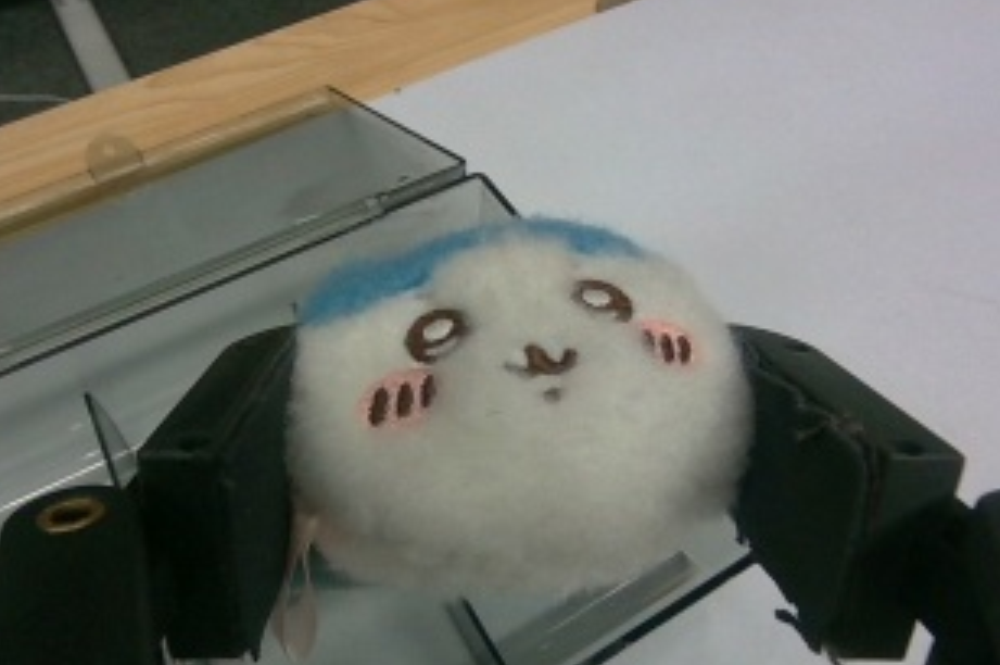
How much is the width of the round white plush toy @ [519, 412]? Round it. Don't use digits. Answer: five centimetres
